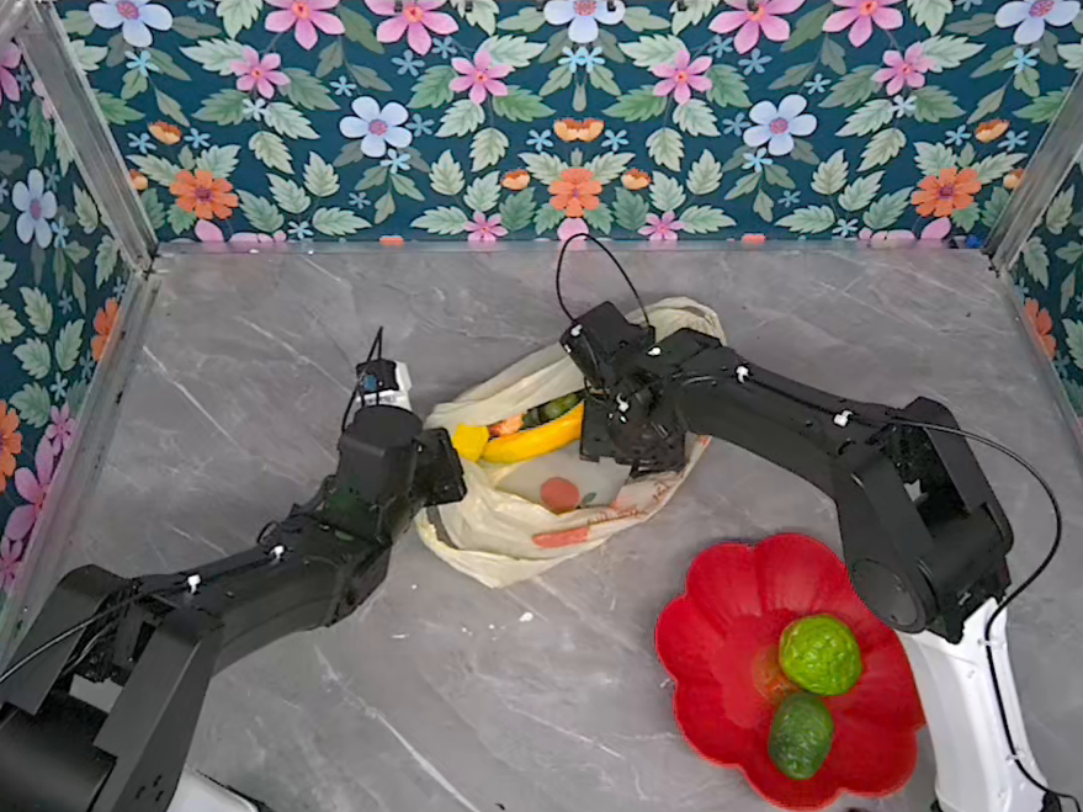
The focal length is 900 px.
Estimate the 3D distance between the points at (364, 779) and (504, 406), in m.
0.37
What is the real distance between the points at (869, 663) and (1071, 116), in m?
0.69
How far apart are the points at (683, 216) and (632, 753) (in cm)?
69.0
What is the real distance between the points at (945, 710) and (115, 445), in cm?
88.4
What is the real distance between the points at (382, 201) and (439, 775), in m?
0.71
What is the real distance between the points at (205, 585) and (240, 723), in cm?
40.0
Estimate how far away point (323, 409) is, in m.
1.07
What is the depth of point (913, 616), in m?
0.57
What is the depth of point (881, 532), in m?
0.56
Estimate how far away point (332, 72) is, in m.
1.06
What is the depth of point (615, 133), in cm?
113.8
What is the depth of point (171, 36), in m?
1.02
